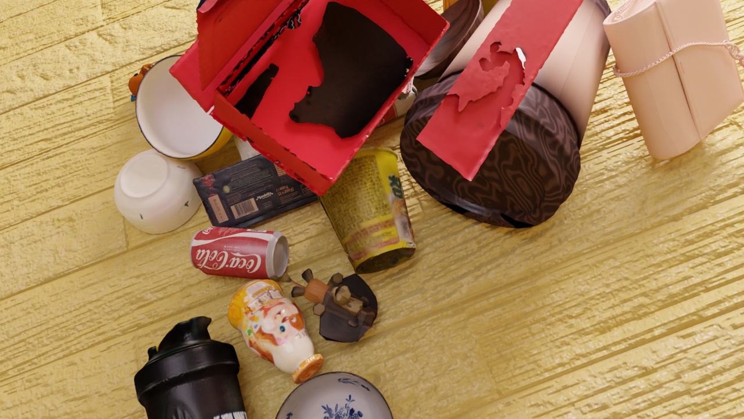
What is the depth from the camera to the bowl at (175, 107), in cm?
62.9
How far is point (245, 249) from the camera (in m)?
0.554
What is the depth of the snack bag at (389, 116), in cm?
65.0
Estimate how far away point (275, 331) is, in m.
0.499
